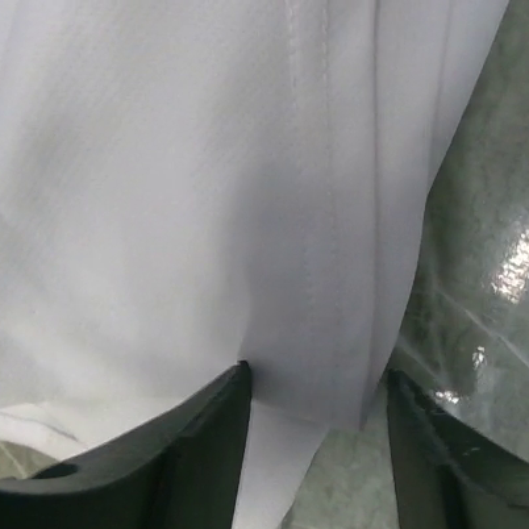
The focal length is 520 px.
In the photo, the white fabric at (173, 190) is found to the left of the gripper.
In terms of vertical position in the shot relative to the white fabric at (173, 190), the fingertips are further down.
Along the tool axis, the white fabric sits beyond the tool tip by 2.5 cm.
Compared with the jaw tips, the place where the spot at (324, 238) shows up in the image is higher.
